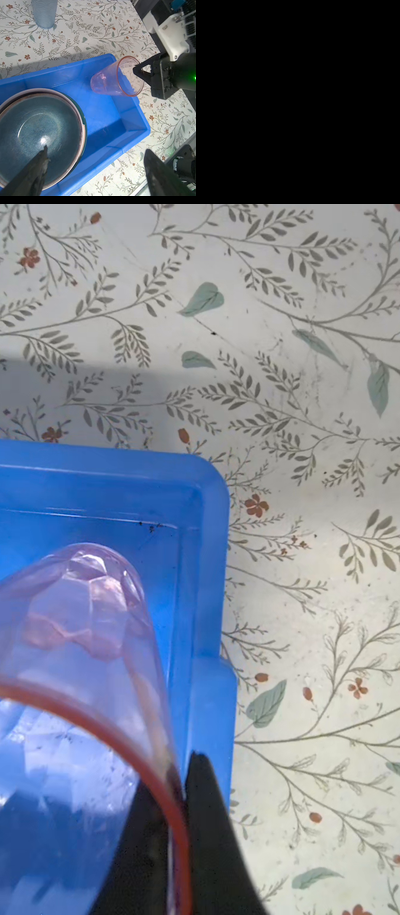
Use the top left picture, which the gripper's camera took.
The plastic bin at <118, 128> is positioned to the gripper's right.
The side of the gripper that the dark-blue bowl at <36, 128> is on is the left.
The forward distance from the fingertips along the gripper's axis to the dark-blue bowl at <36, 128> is 0.128 metres.
